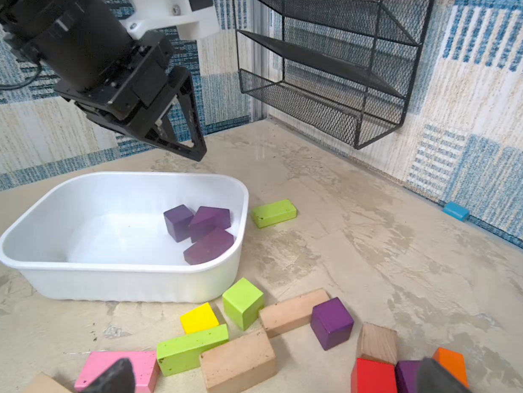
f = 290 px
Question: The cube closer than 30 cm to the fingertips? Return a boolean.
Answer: true

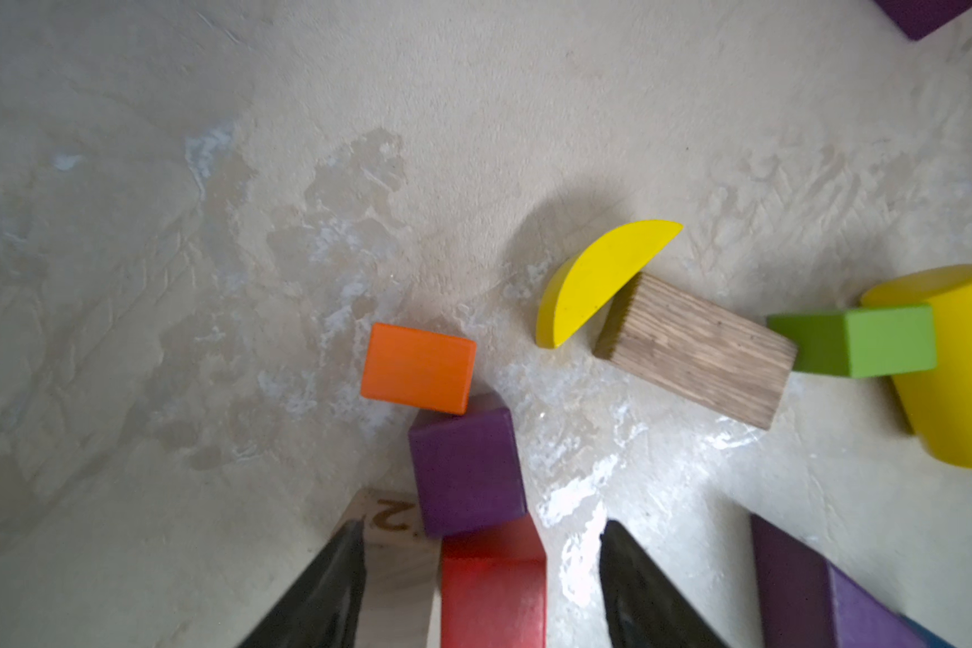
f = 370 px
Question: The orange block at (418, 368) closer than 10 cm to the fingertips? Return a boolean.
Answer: true

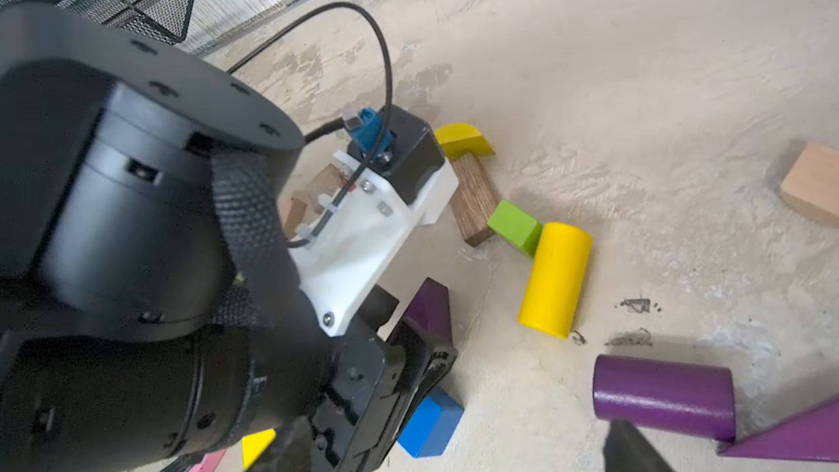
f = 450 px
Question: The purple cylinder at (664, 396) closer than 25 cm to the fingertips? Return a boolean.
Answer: true

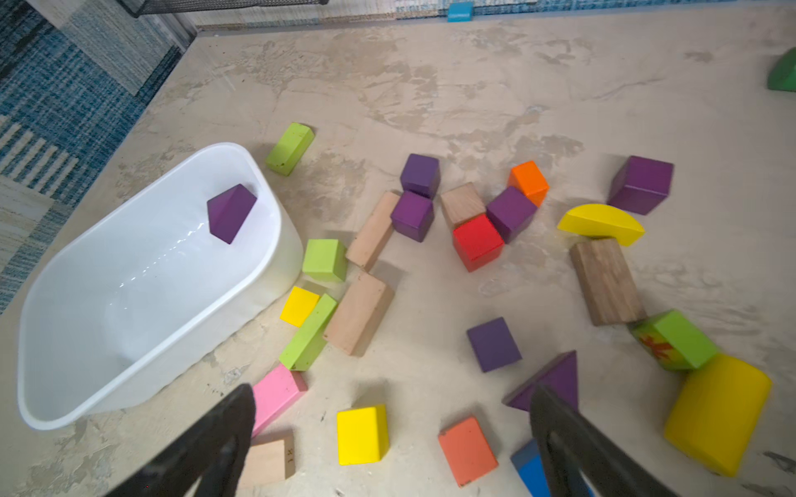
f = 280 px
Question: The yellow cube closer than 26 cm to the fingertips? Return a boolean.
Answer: true

